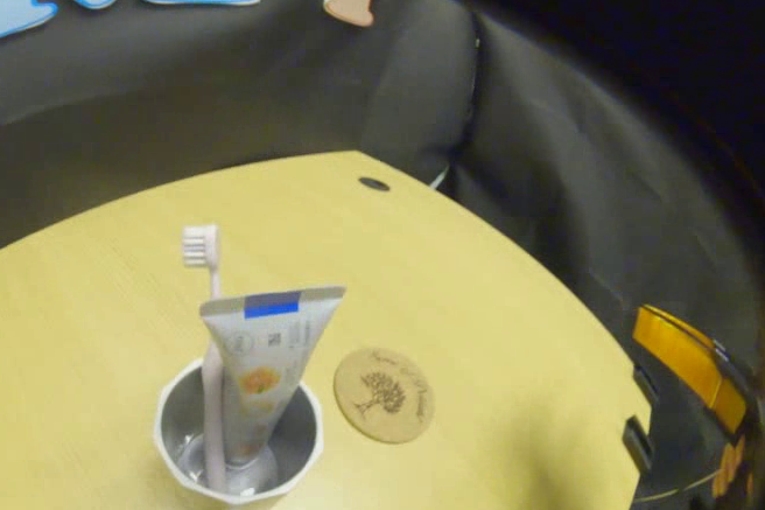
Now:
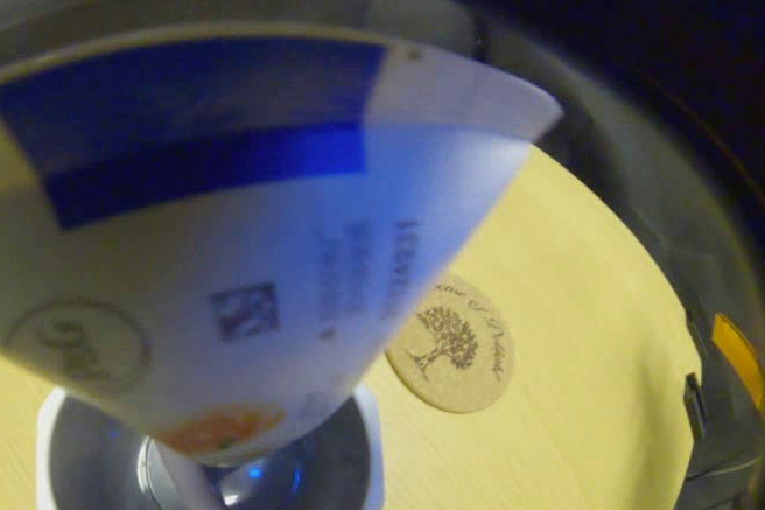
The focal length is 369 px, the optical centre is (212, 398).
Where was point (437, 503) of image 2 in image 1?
[373, 505]
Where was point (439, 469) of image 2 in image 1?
[373, 481]
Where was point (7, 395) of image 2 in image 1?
[57, 410]
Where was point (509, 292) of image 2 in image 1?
[437, 360]
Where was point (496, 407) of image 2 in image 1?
[420, 441]
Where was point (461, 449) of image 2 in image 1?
[390, 468]
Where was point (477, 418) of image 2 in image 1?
[404, 447]
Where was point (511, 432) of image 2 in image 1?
[434, 458]
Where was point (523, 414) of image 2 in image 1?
[444, 446]
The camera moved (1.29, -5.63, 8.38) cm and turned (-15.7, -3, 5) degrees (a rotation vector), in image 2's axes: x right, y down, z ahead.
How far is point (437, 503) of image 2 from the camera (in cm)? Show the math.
In image 1: (373, 505)
Lens distortion: too large to triangulate
Estimated depth ≈ 17.2 cm
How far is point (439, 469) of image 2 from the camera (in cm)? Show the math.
In image 1: (373, 481)
Lens distortion: too large to triangulate
Estimated depth ≈ 17.7 cm
